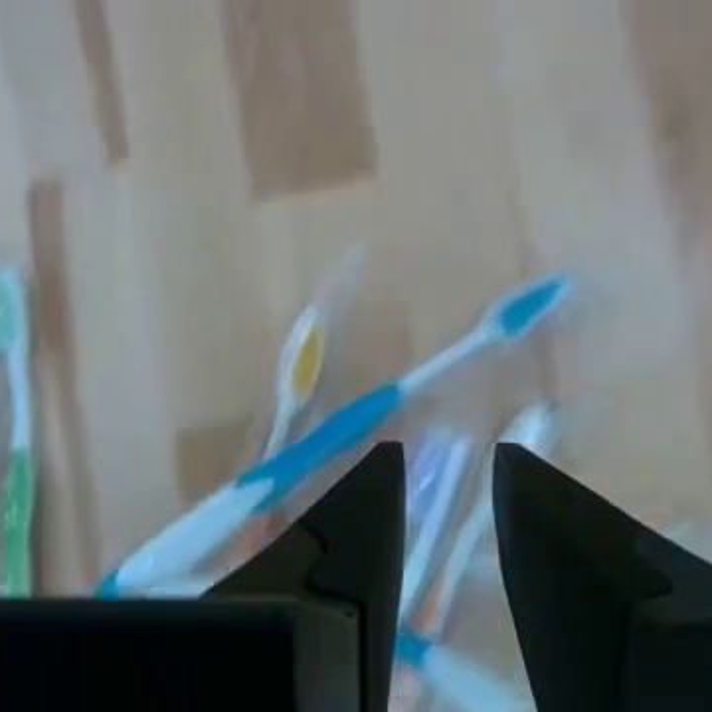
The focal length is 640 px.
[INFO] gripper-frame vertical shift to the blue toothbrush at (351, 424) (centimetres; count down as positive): 3.7
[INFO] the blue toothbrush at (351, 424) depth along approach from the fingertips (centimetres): 8.9
